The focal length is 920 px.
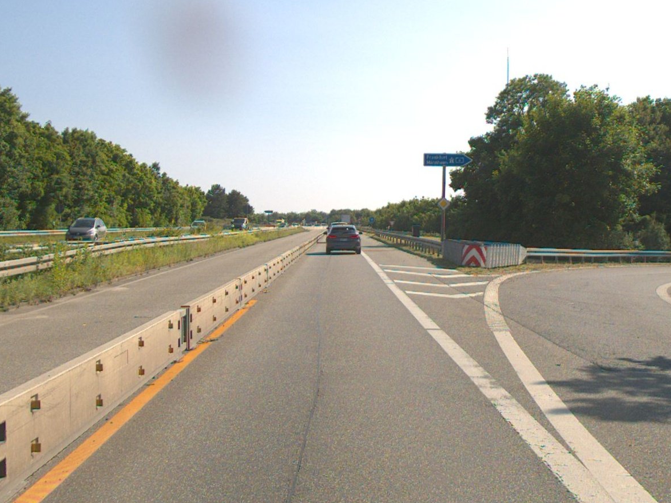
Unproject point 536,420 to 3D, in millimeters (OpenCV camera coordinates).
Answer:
(1634, 1309, 7493)

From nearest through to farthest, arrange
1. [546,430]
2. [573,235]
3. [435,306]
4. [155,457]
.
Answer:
[155,457] < [546,430] < [435,306] < [573,235]

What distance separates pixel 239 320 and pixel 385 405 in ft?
24.3

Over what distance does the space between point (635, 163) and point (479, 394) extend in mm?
52309

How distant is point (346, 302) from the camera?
61.7 ft

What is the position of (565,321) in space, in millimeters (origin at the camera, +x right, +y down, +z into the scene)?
(3876, 1124, 15477)

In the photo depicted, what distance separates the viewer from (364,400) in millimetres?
8229

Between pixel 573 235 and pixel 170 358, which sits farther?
pixel 573 235

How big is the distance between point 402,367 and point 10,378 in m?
4.11

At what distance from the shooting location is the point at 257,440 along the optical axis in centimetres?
670

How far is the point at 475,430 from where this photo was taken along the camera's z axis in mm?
7047

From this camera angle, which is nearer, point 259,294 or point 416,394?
point 416,394

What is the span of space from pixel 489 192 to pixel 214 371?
5928 centimetres

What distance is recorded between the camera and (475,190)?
6635cm

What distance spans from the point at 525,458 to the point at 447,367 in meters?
3.91

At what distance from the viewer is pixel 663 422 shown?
7515 mm

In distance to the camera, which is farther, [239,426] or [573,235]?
[573,235]

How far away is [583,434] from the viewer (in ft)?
23.1

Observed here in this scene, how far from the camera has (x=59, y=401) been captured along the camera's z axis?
6.16 meters

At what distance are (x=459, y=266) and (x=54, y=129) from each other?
56163 millimetres

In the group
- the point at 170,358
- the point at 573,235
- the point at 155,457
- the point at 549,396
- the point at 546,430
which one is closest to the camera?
the point at 155,457

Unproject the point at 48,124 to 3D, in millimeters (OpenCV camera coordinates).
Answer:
(-24400, -10318, 79130)

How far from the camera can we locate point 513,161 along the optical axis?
61695 mm
